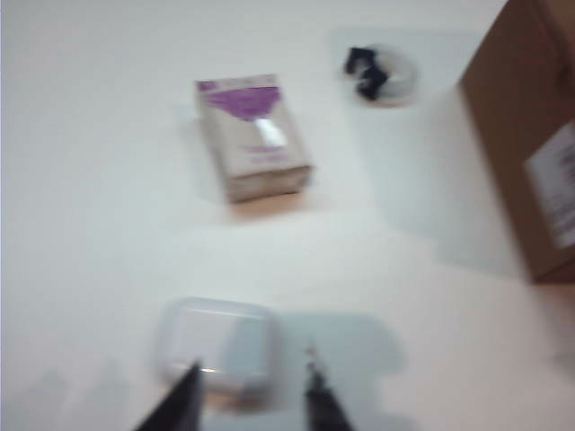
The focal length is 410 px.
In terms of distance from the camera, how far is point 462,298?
0.239m

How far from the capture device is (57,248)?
0.222 m

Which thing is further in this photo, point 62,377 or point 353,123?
point 353,123

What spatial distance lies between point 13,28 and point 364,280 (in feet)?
0.974

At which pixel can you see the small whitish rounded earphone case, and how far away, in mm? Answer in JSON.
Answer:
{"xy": [217, 343], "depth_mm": 194}

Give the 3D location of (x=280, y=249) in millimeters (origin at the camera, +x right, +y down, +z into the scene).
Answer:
(-8, 19, 239)

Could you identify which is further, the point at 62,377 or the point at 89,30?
the point at 89,30

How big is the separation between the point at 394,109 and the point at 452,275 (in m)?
0.131

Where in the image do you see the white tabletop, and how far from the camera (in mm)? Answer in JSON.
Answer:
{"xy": [91, 225], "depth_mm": 230}

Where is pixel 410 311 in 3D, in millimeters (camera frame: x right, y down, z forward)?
(65, 53, 231)

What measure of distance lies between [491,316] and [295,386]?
120 millimetres

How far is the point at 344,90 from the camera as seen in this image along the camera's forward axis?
1.009ft

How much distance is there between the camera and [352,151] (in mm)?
281

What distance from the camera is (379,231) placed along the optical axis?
0.254 m

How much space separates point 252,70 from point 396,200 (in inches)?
5.63

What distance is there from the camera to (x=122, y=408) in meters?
0.192

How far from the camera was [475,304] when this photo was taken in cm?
23.8

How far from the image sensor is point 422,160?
11.25 inches

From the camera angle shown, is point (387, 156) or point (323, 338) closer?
point (323, 338)
